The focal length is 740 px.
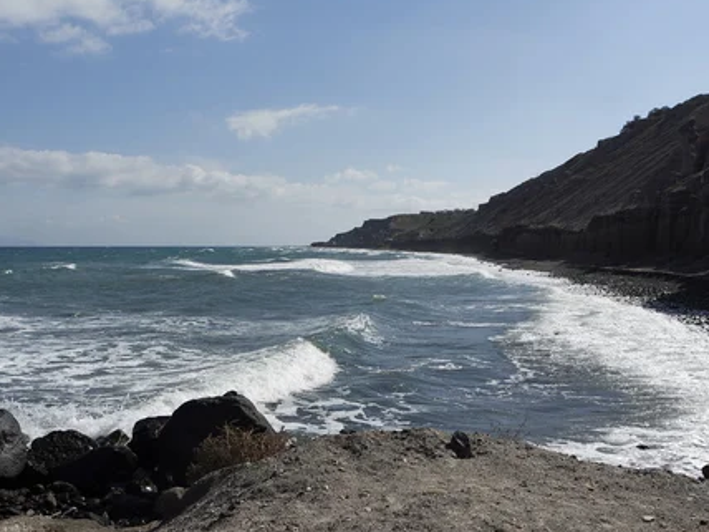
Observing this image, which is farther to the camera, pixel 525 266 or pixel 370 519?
pixel 525 266

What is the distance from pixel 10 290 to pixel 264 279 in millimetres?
16628

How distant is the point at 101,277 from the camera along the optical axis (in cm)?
5583

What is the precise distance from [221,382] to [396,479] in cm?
978

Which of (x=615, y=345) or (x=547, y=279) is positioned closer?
(x=615, y=345)

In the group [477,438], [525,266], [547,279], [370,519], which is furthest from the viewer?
[525,266]

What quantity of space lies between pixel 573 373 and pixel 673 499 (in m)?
10.8

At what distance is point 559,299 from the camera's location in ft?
121

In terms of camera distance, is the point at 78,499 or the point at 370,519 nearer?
the point at 370,519

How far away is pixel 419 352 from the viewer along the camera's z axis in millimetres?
21868

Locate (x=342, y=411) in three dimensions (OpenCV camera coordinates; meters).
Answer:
(-0.24, 2.93, 14.93)

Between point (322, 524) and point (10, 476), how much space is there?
6539mm

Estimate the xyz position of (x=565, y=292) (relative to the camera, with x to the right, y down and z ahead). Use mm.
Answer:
(11898, 1498, 41214)

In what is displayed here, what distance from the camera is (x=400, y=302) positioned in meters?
36.7

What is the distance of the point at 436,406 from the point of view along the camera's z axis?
14.9 metres

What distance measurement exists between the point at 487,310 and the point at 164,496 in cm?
2523

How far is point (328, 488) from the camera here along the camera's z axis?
7175 millimetres

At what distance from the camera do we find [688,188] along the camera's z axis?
156 feet

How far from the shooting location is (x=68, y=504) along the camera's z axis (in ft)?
32.9

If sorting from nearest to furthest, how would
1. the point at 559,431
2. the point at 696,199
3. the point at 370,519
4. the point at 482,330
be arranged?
the point at 370,519 → the point at 559,431 → the point at 482,330 → the point at 696,199

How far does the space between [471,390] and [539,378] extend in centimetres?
193

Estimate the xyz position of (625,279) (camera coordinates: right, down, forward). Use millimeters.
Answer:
(16937, 834, 45555)

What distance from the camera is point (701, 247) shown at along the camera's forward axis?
4166 cm
